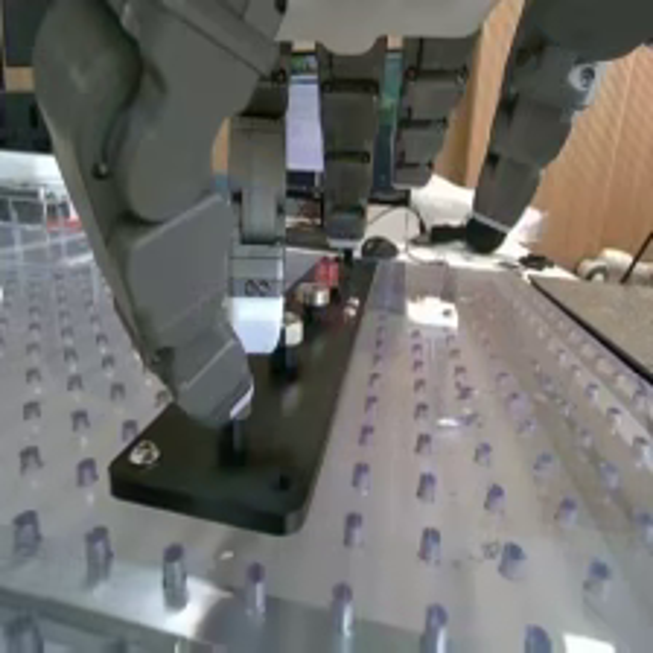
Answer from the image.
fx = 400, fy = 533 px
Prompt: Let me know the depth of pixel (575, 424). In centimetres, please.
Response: Somewhere near 19.4 centimetres.

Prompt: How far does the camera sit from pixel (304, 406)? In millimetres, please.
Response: 179 millimetres or so.

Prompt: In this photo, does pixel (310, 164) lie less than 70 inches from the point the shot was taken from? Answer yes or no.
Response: Yes

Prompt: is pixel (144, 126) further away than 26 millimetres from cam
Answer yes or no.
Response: Yes

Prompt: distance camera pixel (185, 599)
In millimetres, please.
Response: I'd estimate 105 millimetres.

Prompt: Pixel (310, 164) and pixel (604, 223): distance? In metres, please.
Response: Estimated: 2.216 metres.

